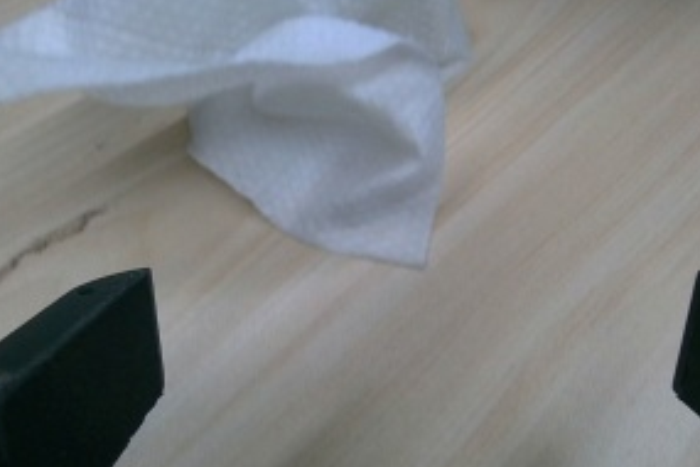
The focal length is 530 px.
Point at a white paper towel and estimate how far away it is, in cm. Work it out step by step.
Position in the image: (308, 47)
Edges: (9, 27), (443, 113)
Size in pixels = sqrt((443 - 9)^2 + (113 - 27)^2) = 442 px
Real size ≈ 11.3 cm
Depth = focal length * real size / size in pixels = 530 * 11.3 / 442 = 13.5 cm
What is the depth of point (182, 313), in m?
0.141
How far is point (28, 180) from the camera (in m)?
0.163
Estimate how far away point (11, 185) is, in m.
0.162
